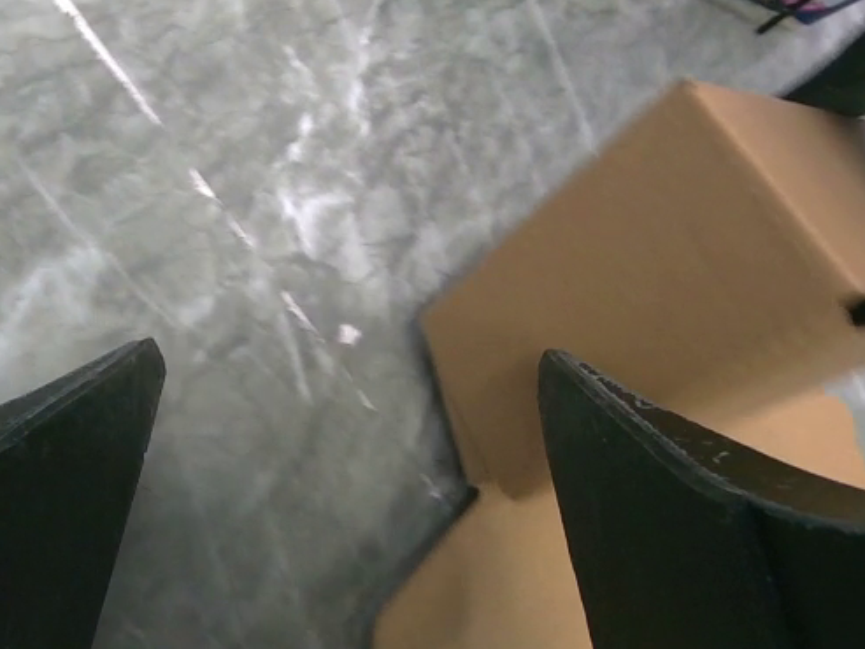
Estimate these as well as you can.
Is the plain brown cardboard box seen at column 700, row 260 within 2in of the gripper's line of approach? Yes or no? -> no
